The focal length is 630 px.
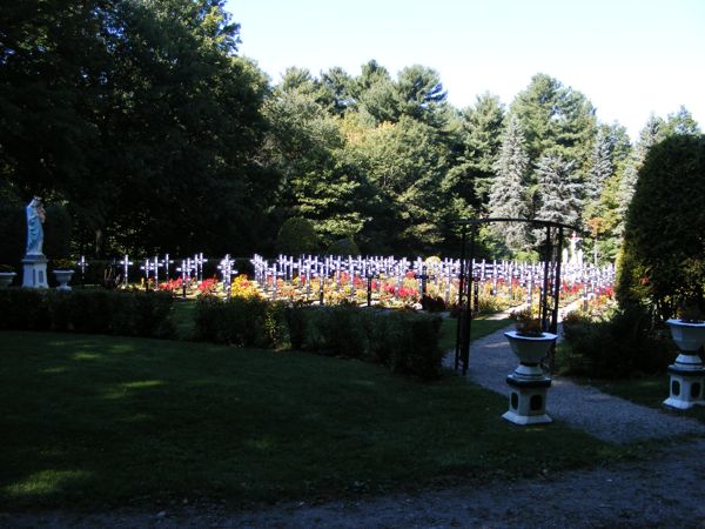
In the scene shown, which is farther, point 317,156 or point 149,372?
point 317,156

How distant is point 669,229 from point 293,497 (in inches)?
322

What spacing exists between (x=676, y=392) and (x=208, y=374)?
580 centimetres

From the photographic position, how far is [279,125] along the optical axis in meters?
35.3

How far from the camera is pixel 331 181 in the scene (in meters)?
38.0

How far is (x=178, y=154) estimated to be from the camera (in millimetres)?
27422

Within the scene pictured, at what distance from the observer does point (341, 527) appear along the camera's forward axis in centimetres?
402

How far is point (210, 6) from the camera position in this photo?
34156 mm

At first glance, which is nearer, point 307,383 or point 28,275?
point 307,383

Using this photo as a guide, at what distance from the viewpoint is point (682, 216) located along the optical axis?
9953 millimetres

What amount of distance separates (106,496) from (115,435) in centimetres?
131

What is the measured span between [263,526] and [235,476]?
33.1 inches

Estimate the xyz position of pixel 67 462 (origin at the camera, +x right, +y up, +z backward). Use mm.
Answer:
(-2229, -1549, -4926)

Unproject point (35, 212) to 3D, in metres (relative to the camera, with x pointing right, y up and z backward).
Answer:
(-7.83, 1.29, -15.57)

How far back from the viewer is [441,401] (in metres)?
7.39

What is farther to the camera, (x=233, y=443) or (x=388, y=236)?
(x=388, y=236)

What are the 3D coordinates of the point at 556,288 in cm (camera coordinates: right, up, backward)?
(288, -34, -890)

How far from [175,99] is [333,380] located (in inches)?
950

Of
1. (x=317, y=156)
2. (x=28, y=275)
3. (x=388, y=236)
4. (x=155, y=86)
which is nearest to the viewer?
(x=28, y=275)

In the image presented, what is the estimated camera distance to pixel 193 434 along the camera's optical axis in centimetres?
573

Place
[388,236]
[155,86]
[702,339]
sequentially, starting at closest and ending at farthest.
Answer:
[702,339]
[155,86]
[388,236]

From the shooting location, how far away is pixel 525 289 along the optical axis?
20.2 metres

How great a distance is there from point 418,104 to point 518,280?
30678mm
